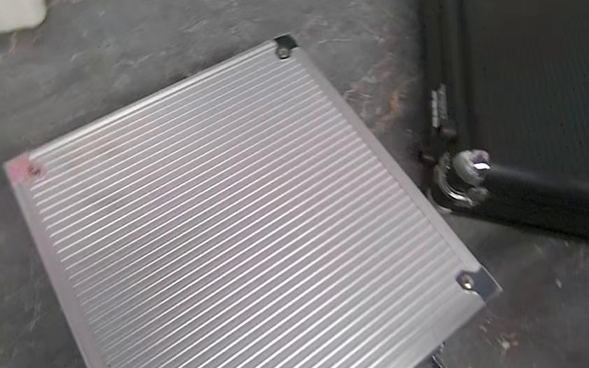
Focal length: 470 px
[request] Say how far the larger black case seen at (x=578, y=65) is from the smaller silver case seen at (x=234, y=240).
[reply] 0.283 meters
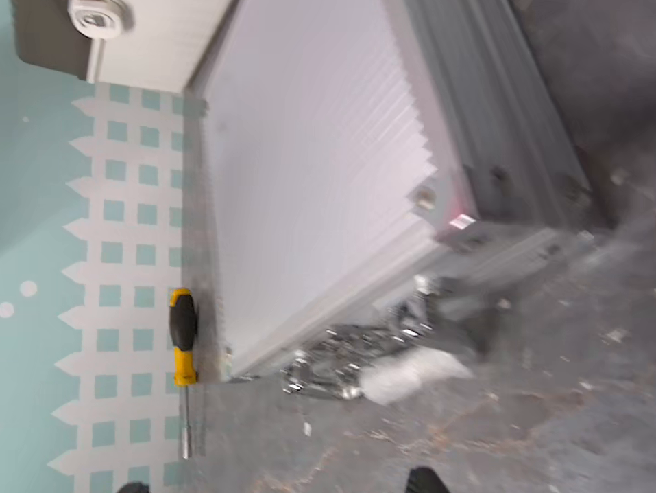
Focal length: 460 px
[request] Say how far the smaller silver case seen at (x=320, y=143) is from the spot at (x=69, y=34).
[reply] 0.447 meters
